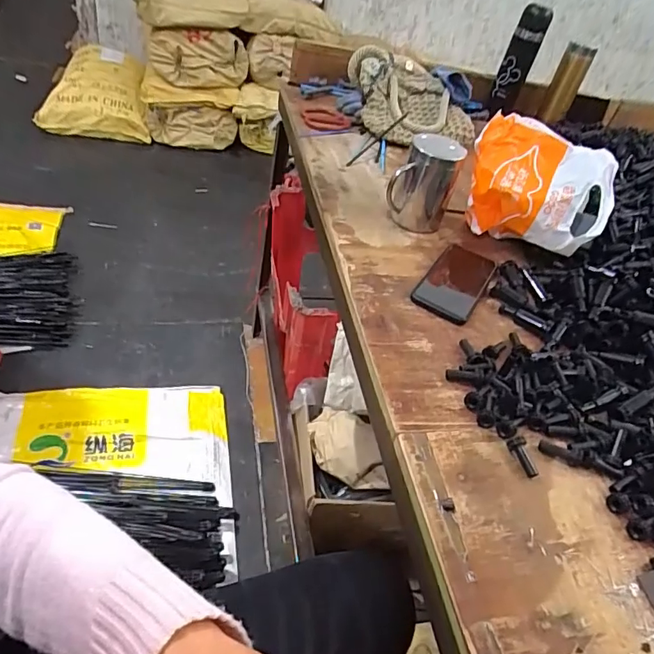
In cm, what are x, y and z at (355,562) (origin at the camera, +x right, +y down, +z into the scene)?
(2.6, 21.9, 46.5)

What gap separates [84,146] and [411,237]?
2038 millimetres

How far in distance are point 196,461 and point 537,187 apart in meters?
0.938

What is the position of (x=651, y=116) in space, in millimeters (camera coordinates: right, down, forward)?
(825, -534, 1274)

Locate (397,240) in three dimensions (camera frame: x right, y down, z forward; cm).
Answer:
(10.1, -12.4, 71.5)

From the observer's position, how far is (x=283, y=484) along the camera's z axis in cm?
118.2

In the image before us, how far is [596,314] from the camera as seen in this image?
61.6 centimetres

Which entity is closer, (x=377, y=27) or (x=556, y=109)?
(x=556, y=109)

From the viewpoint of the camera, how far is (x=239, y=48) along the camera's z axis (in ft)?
6.517

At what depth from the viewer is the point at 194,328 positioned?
1501 mm

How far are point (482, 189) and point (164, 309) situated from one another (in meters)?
1.120

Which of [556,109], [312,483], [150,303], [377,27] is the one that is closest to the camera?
[312,483]

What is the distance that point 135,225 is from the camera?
175.4 centimetres

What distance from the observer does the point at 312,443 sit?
3.365ft

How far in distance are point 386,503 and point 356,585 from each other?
0.525m

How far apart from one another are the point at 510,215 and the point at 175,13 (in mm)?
1863

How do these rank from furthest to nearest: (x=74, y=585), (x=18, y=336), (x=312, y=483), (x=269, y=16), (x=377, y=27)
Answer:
(x=377, y=27) > (x=269, y=16) > (x=18, y=336) > (x=312, y=483) > (x=74, y=585)

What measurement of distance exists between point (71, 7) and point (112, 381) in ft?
6.156

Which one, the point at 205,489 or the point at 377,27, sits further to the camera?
the point at 377,27

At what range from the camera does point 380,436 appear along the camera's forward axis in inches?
24.23

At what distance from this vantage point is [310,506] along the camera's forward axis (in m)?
0.976

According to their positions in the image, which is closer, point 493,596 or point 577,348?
point 493,596

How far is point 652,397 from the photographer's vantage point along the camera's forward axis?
53.2 centimetres
